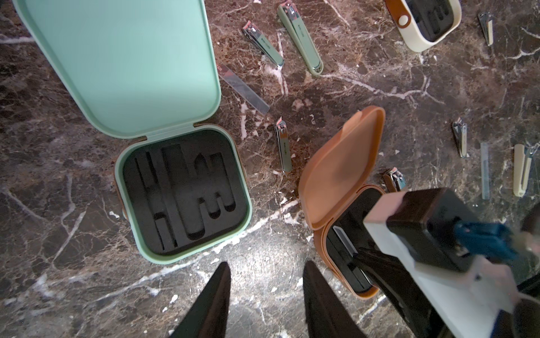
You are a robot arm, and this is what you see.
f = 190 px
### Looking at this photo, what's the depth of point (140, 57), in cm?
I'd say 14.3cm.

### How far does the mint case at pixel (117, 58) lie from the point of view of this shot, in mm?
139mm or so.

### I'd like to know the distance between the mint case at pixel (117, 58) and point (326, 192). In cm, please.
I'd say 21.4cm.

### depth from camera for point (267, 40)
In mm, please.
The depth is 217mm.

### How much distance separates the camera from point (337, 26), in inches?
It's about 10.0in away.

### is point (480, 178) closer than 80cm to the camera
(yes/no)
yes

